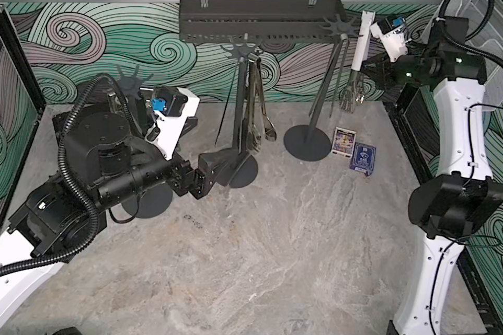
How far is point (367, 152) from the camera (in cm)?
109.0
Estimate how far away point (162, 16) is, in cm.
103.0
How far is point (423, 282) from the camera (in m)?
0.637
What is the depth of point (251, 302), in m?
0.847
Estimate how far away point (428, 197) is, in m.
0.605
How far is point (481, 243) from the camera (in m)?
0.932
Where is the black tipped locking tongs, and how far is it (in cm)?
(254, 66), 75.2 cm
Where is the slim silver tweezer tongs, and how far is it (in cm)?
(355, 87), 87.7 cm
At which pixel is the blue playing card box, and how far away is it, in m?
(363, 158), 1.077 m
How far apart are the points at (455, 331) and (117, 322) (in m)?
0.719
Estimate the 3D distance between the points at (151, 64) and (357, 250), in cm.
77.0
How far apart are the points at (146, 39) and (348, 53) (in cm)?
56.5
